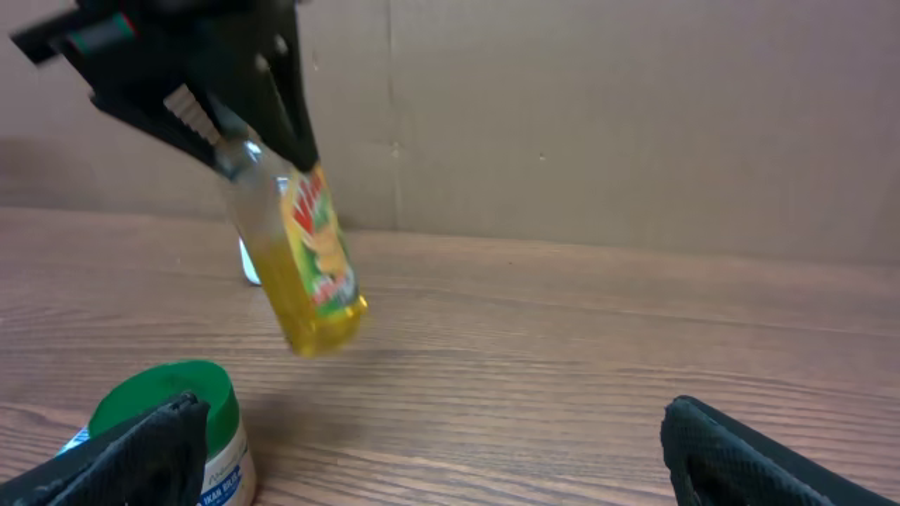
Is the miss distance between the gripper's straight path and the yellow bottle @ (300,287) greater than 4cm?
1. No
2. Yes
2
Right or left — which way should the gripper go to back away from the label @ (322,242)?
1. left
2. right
2
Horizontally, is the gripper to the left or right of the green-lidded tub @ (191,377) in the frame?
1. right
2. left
1
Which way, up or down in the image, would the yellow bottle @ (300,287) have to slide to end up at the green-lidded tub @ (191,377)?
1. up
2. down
2
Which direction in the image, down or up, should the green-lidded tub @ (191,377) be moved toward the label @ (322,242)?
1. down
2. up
2
